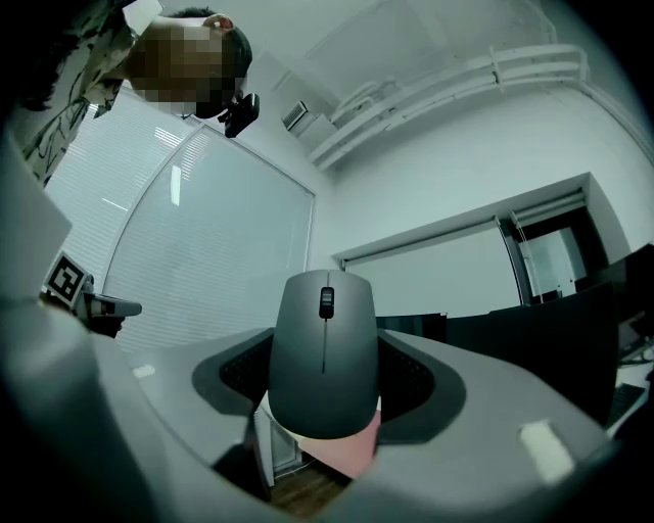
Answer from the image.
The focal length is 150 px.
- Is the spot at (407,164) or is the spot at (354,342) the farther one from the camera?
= spot at (407,164)
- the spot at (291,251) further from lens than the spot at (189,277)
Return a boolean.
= True
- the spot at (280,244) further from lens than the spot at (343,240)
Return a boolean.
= False
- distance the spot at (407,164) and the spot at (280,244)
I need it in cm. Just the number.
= 126.2
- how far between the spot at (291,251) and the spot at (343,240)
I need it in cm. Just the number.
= 49.4
